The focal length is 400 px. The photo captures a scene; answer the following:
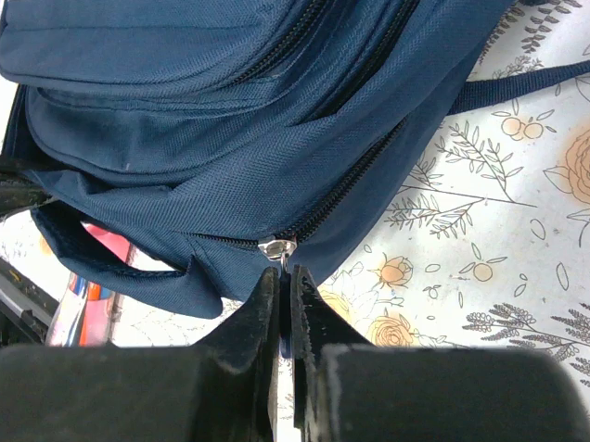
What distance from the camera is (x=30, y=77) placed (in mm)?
204

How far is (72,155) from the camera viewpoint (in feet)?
0.620

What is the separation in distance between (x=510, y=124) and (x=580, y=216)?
56 millimetres

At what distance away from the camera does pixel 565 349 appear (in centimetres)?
18.9

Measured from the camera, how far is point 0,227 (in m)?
0.514

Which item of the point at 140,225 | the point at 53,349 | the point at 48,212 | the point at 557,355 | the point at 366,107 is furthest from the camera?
the point at 48,212

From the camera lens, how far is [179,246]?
18.1 cm

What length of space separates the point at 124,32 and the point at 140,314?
254 mm

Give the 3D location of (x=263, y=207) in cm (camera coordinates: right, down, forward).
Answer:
(-1.1, -0.5, 13.9)

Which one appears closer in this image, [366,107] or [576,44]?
[366,107]

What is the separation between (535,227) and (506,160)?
0.037 meters

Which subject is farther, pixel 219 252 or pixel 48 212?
pixel 48 212

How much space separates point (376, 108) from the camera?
5.10 inches

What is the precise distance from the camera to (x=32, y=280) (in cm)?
45.8

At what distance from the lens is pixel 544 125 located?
20.0 centimetres

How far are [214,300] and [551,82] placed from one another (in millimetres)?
199

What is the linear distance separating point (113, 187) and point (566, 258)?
0.707 feet

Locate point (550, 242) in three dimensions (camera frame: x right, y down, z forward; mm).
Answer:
(124, 10, 195)

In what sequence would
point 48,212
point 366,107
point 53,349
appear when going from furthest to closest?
point 48,212
point 366,107
point 53,349

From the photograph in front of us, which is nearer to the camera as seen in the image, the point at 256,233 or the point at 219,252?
the point at 256,233

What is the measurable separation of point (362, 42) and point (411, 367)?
113 millimetres

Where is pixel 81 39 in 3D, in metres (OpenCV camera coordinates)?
(-0.099, -0.084, 0.182)

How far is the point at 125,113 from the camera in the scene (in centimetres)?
17.5
